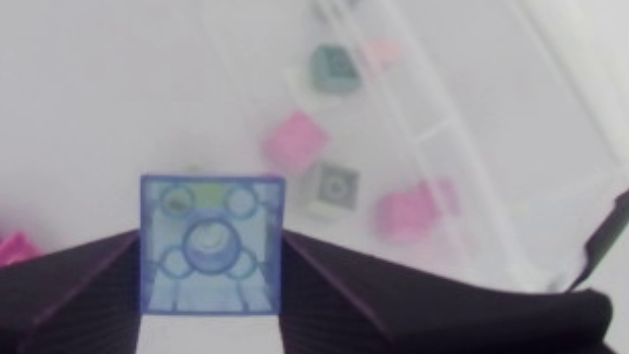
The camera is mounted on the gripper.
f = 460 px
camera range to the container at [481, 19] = 297 millimeters
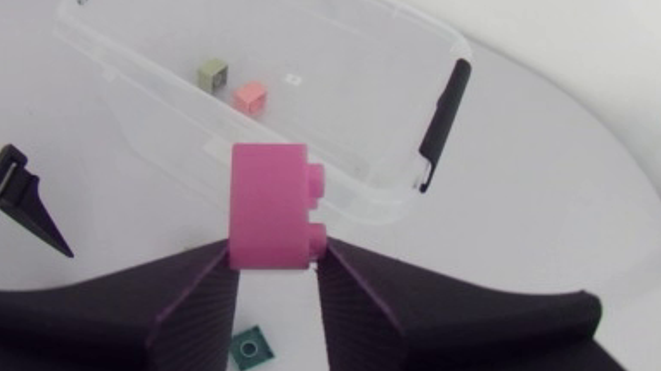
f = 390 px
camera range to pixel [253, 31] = 365 millimeters
